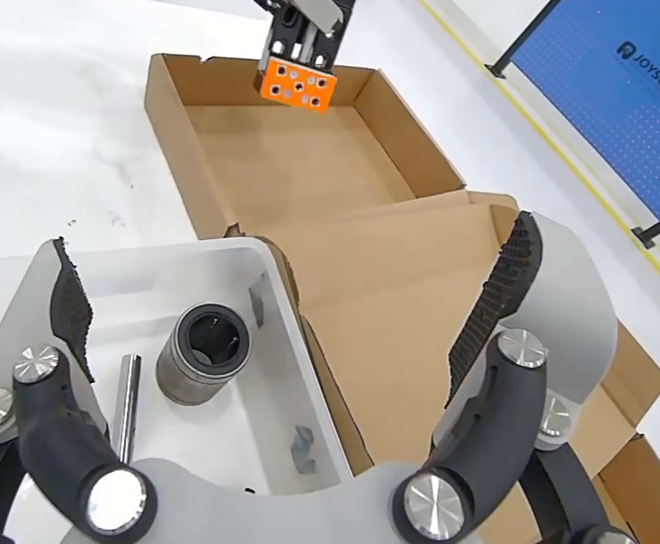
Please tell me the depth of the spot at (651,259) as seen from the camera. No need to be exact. 260 cm
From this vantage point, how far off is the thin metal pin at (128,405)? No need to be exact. 30 cm
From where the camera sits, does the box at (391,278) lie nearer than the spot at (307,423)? nope
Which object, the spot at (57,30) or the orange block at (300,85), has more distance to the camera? the spot at (57,30)
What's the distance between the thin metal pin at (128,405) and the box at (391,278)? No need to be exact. 23 cm
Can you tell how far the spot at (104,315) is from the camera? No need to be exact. 31 cm
